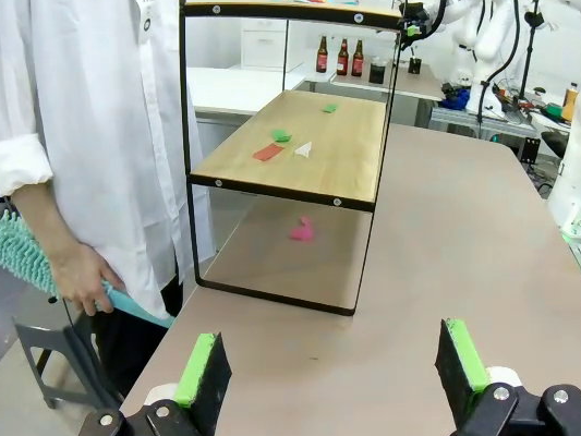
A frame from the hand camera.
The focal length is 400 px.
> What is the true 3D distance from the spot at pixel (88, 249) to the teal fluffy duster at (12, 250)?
About 5.8 inches apart.
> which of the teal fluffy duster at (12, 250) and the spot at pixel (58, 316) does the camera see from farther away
Farther: the spot at pixel (58, 316)
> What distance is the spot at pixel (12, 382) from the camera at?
45.3 inches or so.
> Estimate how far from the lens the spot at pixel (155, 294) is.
Roughly 25.3 inches from the viewpoint.
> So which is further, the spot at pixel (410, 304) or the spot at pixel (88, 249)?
The spot at pixel (88, 249), I'd say.
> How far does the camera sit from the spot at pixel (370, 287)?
Depth: 20.4 inches.
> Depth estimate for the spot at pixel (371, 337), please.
Estimated at 17.4 inches.
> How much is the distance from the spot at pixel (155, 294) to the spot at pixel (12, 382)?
~43.0 inches
